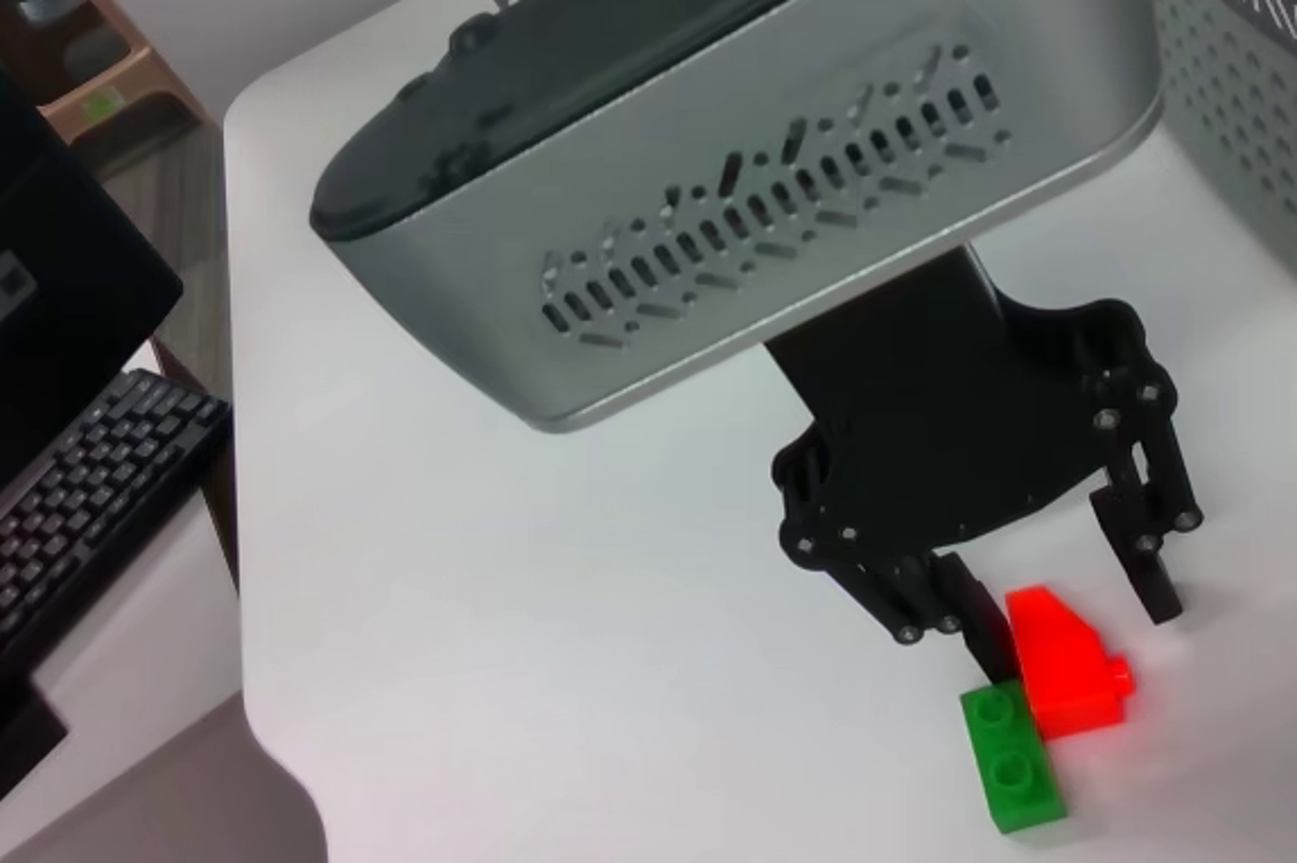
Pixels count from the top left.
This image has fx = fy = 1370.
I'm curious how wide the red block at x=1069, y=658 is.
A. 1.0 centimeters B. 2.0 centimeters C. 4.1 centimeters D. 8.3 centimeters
B.
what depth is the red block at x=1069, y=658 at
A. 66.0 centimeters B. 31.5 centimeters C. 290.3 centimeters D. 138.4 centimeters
B.
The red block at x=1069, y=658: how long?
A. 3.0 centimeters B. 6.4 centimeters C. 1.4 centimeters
A.
